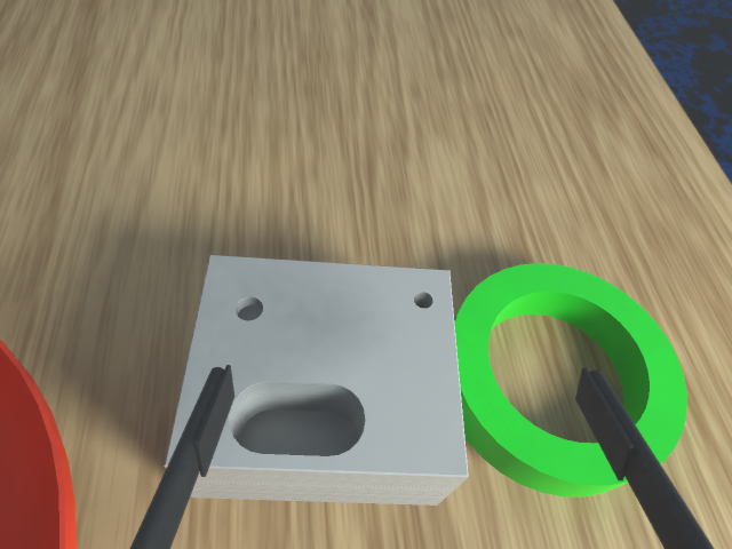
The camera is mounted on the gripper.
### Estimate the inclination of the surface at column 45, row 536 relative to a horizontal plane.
43°

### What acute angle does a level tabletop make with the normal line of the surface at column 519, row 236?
90°

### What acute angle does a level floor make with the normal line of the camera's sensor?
56°

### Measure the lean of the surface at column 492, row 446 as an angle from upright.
1°

